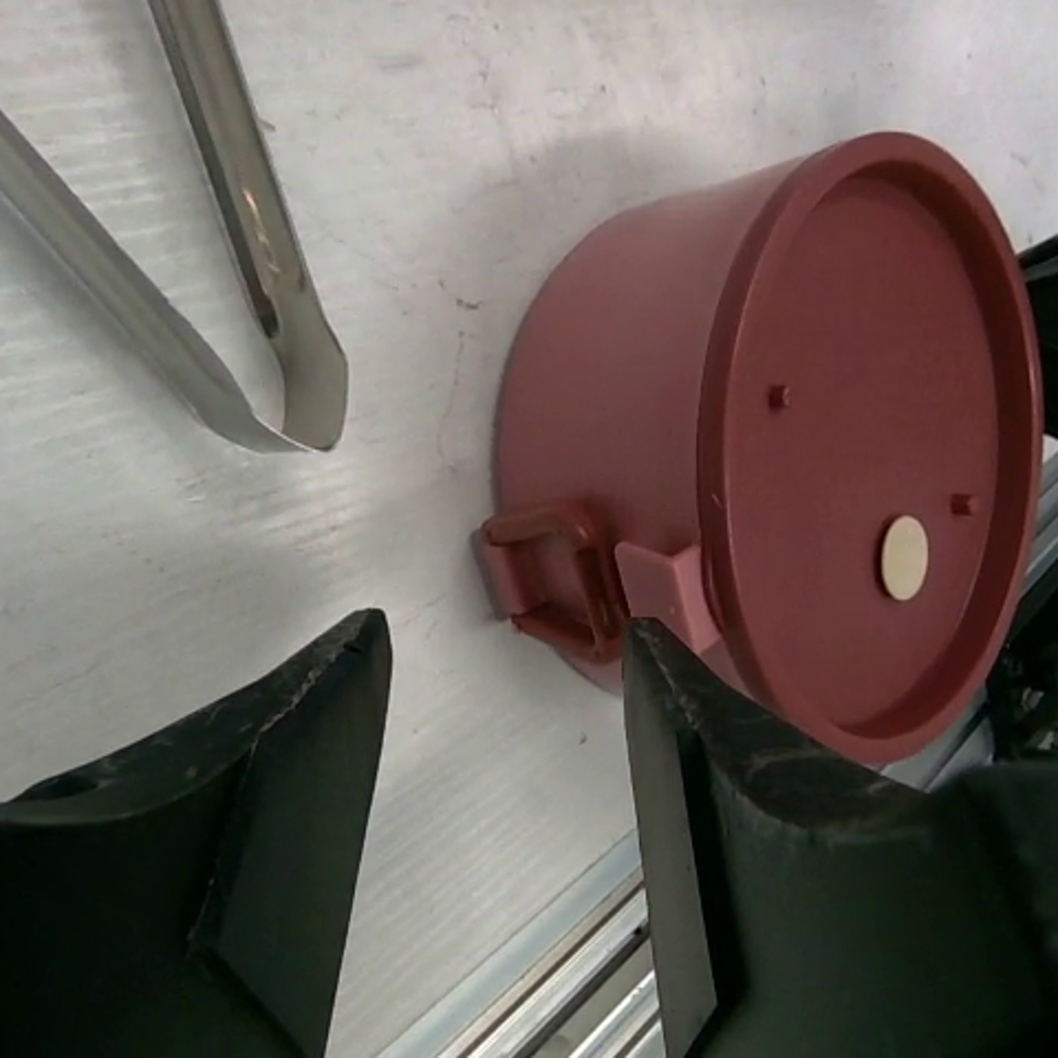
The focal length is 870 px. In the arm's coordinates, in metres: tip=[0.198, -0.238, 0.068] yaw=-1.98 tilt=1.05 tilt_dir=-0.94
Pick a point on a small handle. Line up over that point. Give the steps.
Small handle: at (591, 638)
Where the gripper would land: (348, 606)
Error right in the image ≈ 0.043 m
Error up in the image ≈ -0.007 m
Image right, in the arm's axes = (cos(yaw), sin(yaw)) = (cos(-1.98), sin(-1.98)) = (-0.398, -0.917)
Image up, in the arm's axes = (-sin(yaw), cos(yaw)) = (0.917, -0.398)
Move = error right * image right + error up * image up = 0.043 * (-0.398, -0.917) + (-0.007) * (0.917, -0.398) = (-0.024, -0.037) m
Target = tip + move = (0.198, -0.238) + (-0.024, -0.037) = (0.174, -0.275) m
Length of the move = sqrt((-0.024)^2 + (-0.037)^2) = 0.044 m
Lined up to begin with (within 0.02 m)? 0.044 >= 0.02, so no
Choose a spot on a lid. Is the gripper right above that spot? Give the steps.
Lid: at (871, 419)
Where the gripper would land: (348, 606)
Error right in the image ≈ 0.108 m
Error up in the image ≈ 0.043 m
Image right, in the arm's axes = (cos(yaw), sin(yaw)) = (cos(-1.98), sin(-1.98)) = (-0.398, -0.917)
Image up, in the arm's axes = (-sin(yaw), cos(yaw)) = (0.917, -0.398)
Move = error right * image right + error up * image up = 0.108 * (-0.398, -0.917) + 0.043 * (0.917, -0.398) = (-0.004, -0.116) m
Target = tip + move = (0.198, -0.238) + (-0.004, -0.116) = (0.194, -0.354) m
Length of the move = sqrt((-0.004)^2 + (-0.116)^2) = 0.116 m
Lined up (within 0.02 m)? 0.116 >= 0.02, so no
